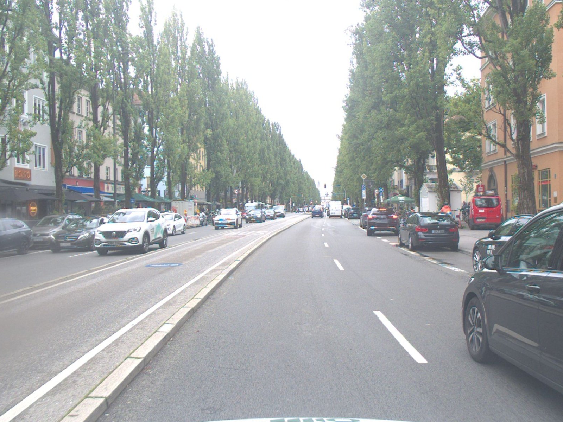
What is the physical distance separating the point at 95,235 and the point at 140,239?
4.14 m

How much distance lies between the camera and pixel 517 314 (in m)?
4.90

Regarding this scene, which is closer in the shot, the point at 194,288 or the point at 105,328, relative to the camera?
the point at 105,328

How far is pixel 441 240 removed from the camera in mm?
21001

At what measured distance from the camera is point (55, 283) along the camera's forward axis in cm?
1188

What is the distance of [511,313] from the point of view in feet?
16.3

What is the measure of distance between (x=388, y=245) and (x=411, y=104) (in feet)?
53.8

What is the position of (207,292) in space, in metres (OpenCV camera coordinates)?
(-1.29, 1.34, 9.89)

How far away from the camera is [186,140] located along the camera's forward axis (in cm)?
7319

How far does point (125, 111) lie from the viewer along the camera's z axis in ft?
175

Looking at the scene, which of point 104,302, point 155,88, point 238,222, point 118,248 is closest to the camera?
point 104,302

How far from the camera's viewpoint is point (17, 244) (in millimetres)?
23180

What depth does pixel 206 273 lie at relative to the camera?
12753 mm

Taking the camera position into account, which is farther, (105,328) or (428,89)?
(428,89)

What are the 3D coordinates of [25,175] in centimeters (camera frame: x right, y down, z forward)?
(-1978, -261, 4403)

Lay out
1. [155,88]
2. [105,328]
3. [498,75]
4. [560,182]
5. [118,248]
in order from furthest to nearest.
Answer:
[155,88] > [560,182] > [498,75] > [118,248] > [105,328]

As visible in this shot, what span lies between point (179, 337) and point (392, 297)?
4397 mm

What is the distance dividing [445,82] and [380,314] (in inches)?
1215

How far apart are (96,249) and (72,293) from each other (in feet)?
48.2

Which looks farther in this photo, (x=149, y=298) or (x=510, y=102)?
(x=510, y=102)

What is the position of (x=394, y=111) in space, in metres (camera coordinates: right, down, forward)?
(8.42, -7.05, 42.16)

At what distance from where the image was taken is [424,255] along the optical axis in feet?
61.8

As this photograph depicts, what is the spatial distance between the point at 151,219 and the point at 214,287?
1295 centimetres
